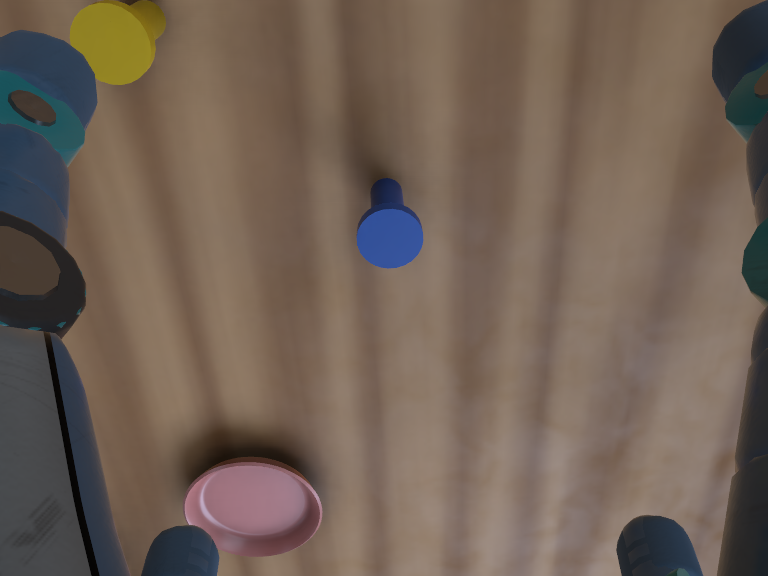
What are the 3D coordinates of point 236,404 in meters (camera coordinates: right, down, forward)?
(-0.067, 0.053, 0.308)

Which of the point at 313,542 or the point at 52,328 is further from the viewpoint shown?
the point at 313,542

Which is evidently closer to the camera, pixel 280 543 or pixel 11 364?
pixel 11 364

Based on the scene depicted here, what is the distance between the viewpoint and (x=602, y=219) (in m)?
0.265

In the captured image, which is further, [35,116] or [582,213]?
[582,213]

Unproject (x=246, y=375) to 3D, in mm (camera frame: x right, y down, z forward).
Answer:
(-61, 39, 300)

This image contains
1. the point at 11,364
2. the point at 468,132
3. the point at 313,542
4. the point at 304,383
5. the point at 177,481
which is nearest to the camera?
the point at 11,364

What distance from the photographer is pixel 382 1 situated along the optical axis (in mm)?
221

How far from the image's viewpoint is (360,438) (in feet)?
1.055

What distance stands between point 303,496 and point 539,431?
11.8 cm

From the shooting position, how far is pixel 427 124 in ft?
0.798

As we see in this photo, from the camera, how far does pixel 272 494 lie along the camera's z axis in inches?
12.97

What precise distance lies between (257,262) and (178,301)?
0.126 ft

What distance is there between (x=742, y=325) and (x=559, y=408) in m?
0.086

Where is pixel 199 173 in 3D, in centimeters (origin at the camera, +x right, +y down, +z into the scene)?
(-6.8, -4.2, 25.0)

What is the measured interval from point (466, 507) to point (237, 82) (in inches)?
9.25

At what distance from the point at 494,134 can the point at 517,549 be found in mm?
233

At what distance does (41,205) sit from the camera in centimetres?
7.1

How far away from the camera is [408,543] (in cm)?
36.2

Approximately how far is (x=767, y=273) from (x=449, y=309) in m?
0.223

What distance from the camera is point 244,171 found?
25.0 centimetres

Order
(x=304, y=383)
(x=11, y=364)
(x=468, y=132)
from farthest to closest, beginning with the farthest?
(x=304, y=383)
(x=468, y=132)
(x=11, y=364)

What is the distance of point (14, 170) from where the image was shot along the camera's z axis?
0.235ft
